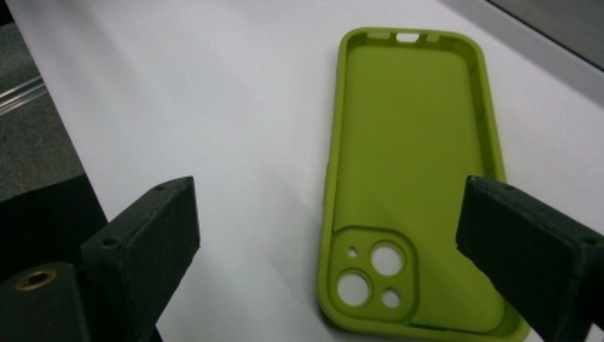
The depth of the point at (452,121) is 157 millimeters.
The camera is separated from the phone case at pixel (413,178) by 144 millimeters.
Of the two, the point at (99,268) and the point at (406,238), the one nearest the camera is the point at (99,268).
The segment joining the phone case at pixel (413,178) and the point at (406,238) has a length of 29 millimeters.
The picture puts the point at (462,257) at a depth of 127 millimeters.
